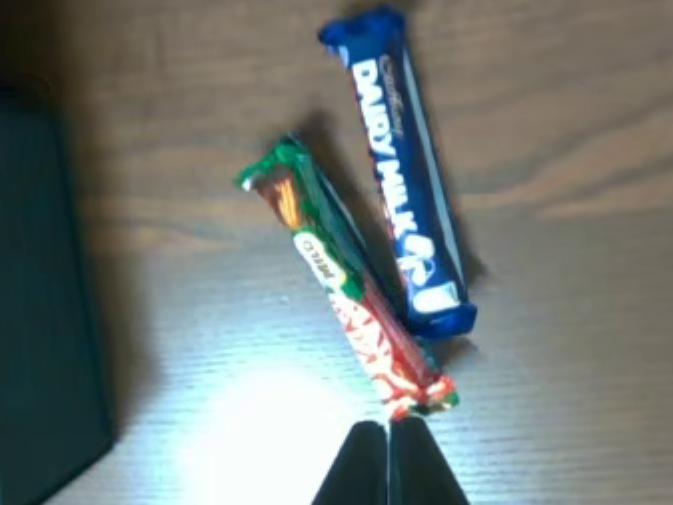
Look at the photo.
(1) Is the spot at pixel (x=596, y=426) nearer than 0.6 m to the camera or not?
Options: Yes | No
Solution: Yes
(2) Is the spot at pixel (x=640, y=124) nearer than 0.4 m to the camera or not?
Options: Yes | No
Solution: Yes
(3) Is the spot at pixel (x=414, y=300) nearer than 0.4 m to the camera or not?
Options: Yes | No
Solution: Yes
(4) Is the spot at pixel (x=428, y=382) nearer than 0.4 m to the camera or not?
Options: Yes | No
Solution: Yes
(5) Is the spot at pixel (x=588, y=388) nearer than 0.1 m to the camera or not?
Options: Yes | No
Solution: No
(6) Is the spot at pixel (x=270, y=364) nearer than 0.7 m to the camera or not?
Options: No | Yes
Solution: Yes
